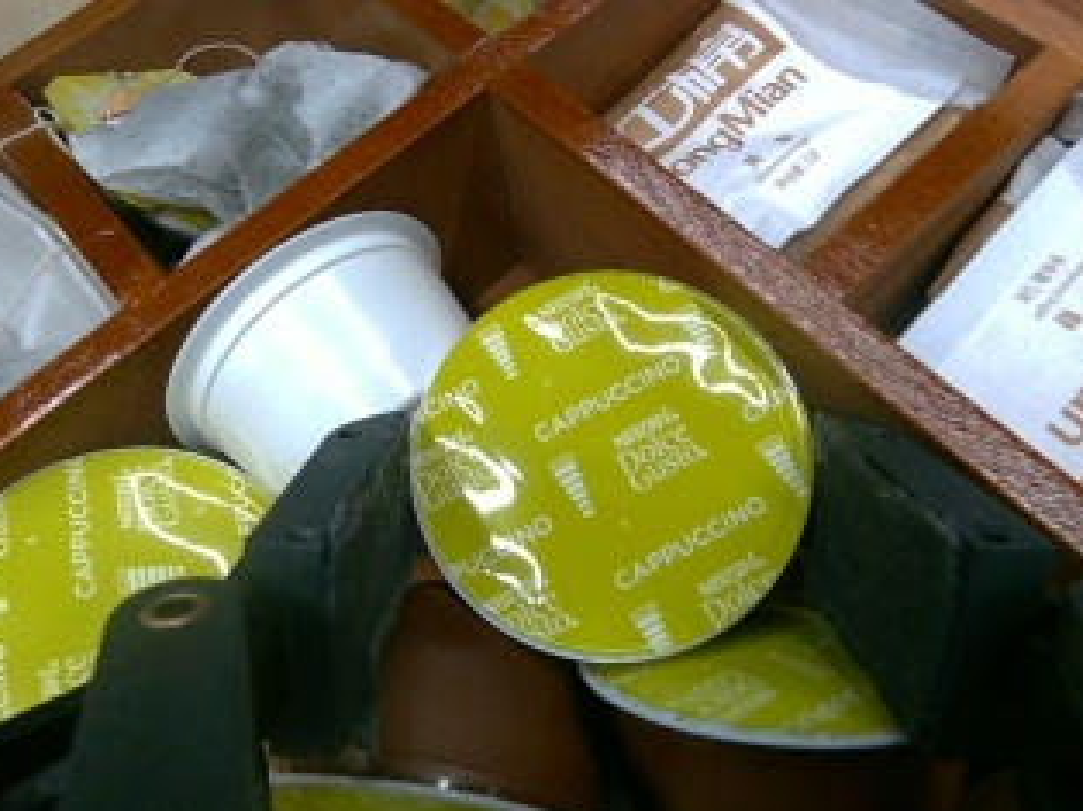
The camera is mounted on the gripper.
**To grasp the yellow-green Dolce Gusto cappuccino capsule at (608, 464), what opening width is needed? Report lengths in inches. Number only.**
1.8

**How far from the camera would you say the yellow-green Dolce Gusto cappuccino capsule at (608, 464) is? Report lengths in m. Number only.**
0.084

